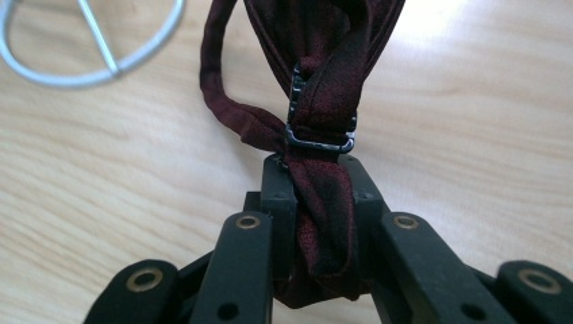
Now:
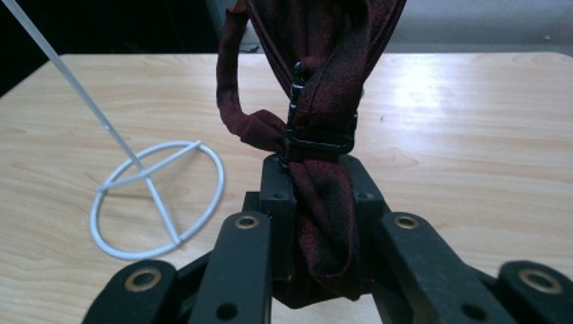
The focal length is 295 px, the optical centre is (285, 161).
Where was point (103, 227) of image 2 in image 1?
[12, 41]
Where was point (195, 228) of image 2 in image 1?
[138, 59]
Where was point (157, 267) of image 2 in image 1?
on the gripper
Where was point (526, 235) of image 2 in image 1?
[553, 113]
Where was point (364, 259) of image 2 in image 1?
on the gripper
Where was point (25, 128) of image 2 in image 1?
out of view
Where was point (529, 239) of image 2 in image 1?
[554, 118]
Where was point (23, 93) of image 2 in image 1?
out of view
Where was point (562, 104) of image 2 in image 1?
out of view
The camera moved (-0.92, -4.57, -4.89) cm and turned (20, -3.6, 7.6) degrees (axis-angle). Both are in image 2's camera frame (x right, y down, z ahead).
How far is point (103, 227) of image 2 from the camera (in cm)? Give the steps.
In image 1: (12, 41)
Lens distortion: small
Without the rotation = (12, 41) rotated by (-20, 3.6, -7.6) degrees = (52, 184)
Parallax in x = 52 - 103 = -51 px
Pixels from centre = 52 - 285 = -233 px
Depth = (focal length · move right - pixels from centre · move ahead) / parallax = (295 · (-0.92) - (-233) · (-4.89)) / (-51) = (-271.4 - 1139.37) / (-51) = -1410.77 / (-51) = 27.7 cm
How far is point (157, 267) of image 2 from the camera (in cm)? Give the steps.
In image 1: it moves with the camera, so can't triangulate
Depth ≈ 5.9 cm
